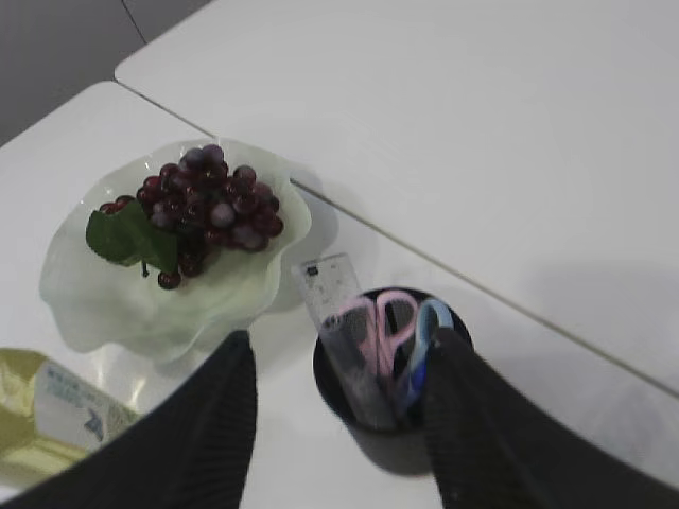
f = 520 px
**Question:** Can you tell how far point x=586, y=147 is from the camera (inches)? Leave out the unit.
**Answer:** 17.7

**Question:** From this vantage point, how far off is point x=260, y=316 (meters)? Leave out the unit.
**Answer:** 0.418

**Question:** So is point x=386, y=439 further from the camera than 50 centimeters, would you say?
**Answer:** No.

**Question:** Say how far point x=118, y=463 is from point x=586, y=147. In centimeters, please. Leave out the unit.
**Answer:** 46.3

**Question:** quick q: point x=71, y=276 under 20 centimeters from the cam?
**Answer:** No.

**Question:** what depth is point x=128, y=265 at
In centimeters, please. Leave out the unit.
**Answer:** 43.9

